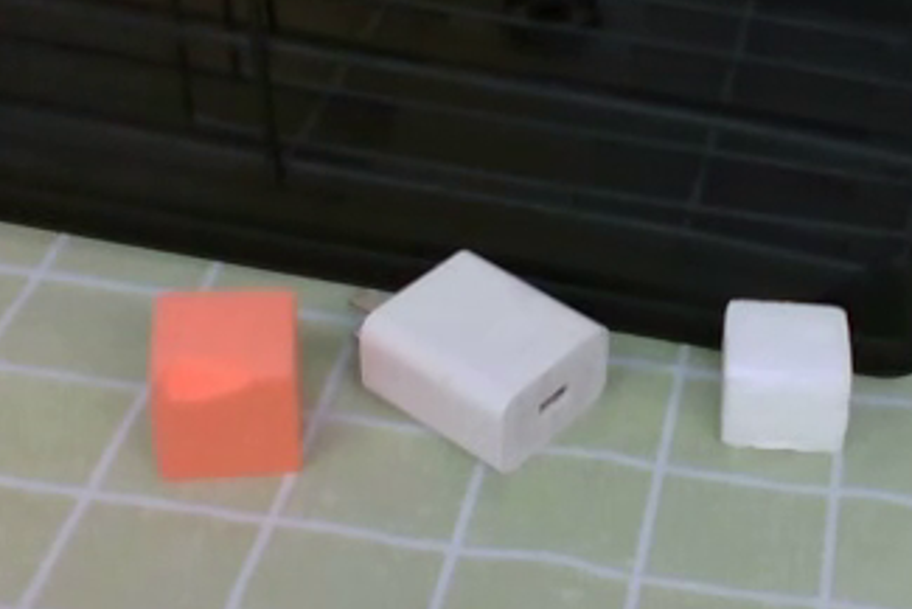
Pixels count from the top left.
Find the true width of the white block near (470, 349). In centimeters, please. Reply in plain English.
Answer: A grasp on the white block near (470, 349) requires a jaw opening of about 6.3 cm.
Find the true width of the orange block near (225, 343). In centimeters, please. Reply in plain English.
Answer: A grasp on the orange block near (225, 343) requires a jaw opening of about 3.6 cm.
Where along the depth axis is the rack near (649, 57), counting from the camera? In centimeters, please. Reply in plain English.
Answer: The camera is separated from the rack near (649, 57) by 60.6 cm.
